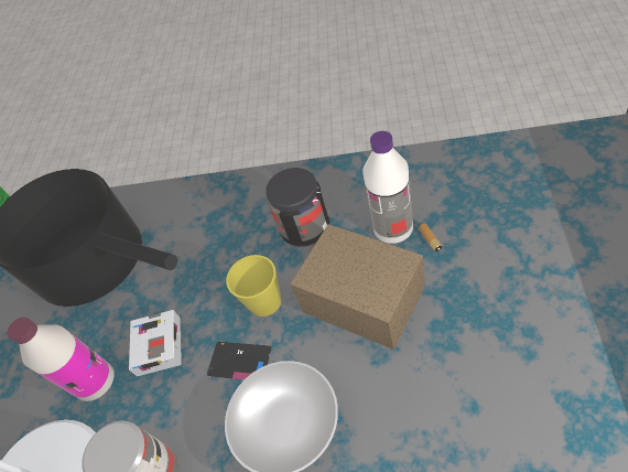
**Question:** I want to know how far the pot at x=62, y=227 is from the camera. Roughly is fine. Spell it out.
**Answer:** One hundred one centimetres.

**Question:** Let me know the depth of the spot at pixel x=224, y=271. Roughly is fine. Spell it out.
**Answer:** Eighty-nine centimetres.

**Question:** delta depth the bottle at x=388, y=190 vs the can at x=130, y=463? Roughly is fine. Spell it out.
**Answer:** Fourteen centimetres.

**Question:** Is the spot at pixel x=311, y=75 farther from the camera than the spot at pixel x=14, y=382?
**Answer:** Yep.

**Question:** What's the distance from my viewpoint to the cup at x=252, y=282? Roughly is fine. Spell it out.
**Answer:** Eighty-four centimetres.

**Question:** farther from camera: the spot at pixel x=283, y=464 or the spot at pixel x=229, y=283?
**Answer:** The spot at pixel x=229, y=283.

